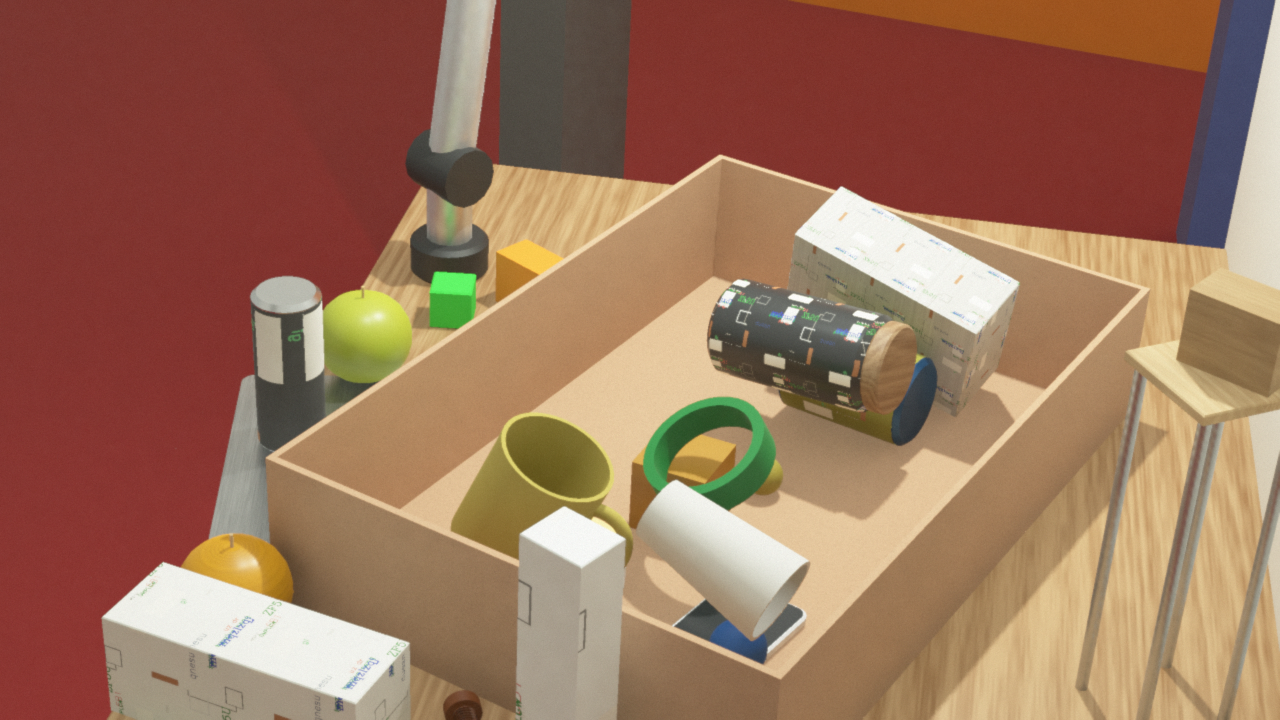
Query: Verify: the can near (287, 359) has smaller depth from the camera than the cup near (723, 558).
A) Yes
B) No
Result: B) No
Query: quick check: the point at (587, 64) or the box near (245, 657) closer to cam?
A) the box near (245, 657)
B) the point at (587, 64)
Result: A) the box near (245, 657)
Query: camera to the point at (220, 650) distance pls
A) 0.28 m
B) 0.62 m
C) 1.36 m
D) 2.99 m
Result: C) 1.36 m
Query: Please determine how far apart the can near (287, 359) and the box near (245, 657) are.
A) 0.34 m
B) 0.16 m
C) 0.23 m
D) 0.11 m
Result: A) 0.34 m
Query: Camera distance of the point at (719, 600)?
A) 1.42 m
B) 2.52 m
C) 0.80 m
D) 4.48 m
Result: A) 1.42 m
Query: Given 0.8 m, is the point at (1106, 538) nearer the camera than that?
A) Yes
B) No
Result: B) No
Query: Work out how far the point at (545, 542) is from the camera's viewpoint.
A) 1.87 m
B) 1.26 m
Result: B) 1.26 m
